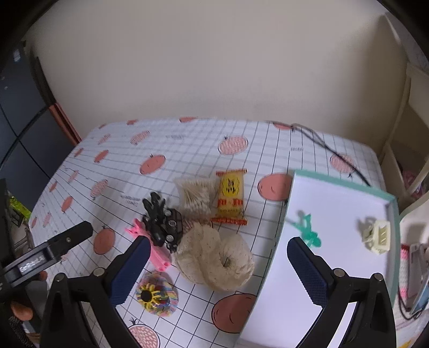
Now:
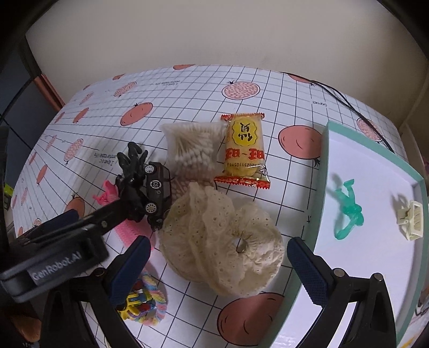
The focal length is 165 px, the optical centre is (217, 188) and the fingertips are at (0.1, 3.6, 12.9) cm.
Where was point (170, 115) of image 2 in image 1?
[179, 169]
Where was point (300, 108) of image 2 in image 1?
[279, 156]
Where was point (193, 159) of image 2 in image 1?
[196, 207]
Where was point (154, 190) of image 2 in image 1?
[171, 227]
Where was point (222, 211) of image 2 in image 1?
[212, 239]
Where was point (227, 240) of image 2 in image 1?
[215, 256]
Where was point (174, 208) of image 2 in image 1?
[184, 239]
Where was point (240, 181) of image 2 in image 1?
[227, 221]
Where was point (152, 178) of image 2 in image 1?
[169, 219]
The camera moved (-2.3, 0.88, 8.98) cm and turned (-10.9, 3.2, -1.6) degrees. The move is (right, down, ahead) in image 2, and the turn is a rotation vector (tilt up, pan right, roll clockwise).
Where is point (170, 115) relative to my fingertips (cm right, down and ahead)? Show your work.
Same point in image 1: (179, 169)
Lens distortion: too large to triangulate
Depth by eye ≈ 24.4 cm
Right of the camera ≈ -7.7 cm
Down from the camera ≈ -11.9 cm
From the fingertips = (right, down, depth) - fingertips = (-7.7, -11.9, 24.4) - (0.1, 3.6, 12.9) = (-7.8, -15.5, 11.5) cm
Is that point where the fingertips would close? no
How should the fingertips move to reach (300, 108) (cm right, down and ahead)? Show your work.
Same point in image 1: (279, 156)
Lens distortion: too large to triangulate
Depth by eye ≈ 22.1 cm
Right of the camera ≈ 13.6 cm
Down from the camera ≈ -13.1 cm
From the fingertips = (right, down, depth) - fingertips = (13.6, -13.1, 22.1) - (0.1, 3.6, 12.9) = (13.5, -16.7, 9.2) cm
Is that point where the fingertips would close? no
